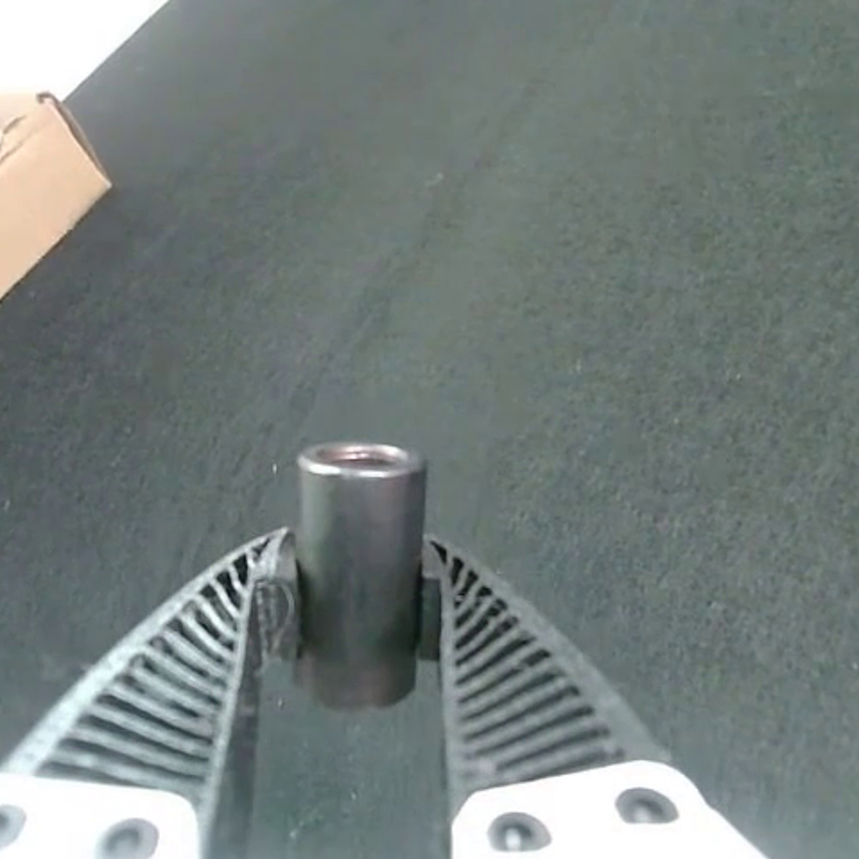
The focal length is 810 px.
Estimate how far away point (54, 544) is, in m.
0.267
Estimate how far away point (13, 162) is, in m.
0.371
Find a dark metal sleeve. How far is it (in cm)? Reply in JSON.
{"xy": [359, 492], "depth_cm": 11.3}
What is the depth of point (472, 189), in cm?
29.9
